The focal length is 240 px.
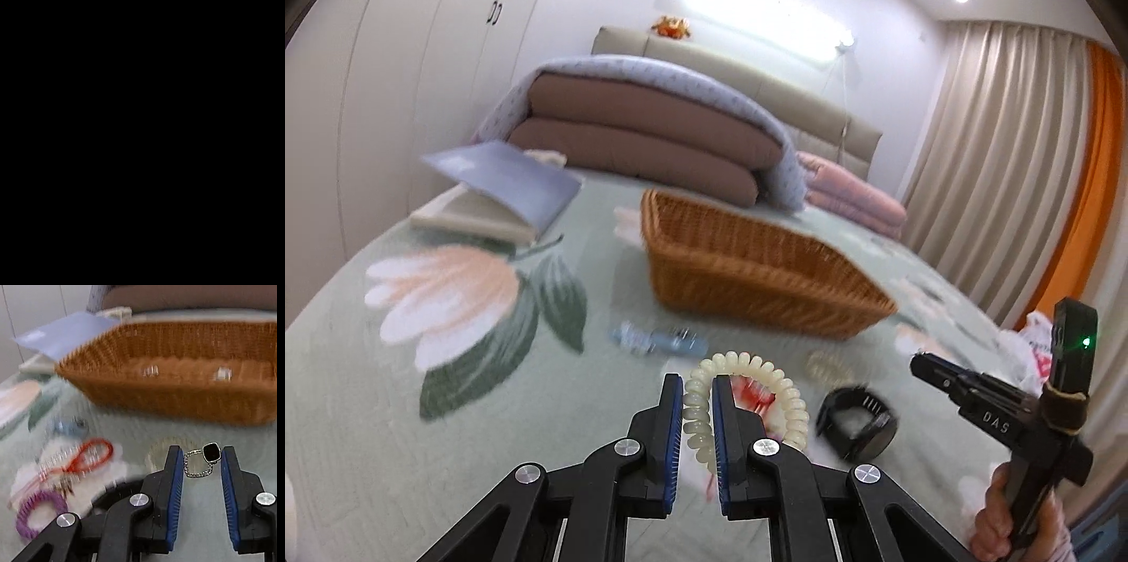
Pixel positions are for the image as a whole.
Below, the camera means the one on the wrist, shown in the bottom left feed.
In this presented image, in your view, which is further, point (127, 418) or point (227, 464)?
point (127, 418)

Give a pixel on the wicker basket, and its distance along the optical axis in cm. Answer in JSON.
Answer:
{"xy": [186, 397], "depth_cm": 21.8}

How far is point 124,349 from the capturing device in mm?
395

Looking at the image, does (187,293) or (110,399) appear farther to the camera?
(187,293)

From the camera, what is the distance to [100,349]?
1.160ft

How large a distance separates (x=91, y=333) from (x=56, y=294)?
1032 millimetres

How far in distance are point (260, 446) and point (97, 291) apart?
32.00 inches

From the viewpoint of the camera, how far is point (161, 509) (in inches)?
3.06

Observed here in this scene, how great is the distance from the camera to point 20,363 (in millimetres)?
1224

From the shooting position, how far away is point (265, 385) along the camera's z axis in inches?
6.56

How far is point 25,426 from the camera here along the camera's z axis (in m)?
0.33

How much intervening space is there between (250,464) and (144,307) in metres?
0.67

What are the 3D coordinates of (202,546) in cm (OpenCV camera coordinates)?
(3.8, 8.5, 14.8)

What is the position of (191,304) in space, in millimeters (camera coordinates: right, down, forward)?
(146, -354, 653)

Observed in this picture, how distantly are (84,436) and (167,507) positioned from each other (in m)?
0.21

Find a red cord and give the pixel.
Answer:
[90, 458]

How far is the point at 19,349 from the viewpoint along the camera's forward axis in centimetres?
119.6

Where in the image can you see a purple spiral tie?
(38,514)

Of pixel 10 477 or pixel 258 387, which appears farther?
pixel 10 477

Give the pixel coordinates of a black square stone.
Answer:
(205,460)

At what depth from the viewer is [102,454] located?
24.8 cm
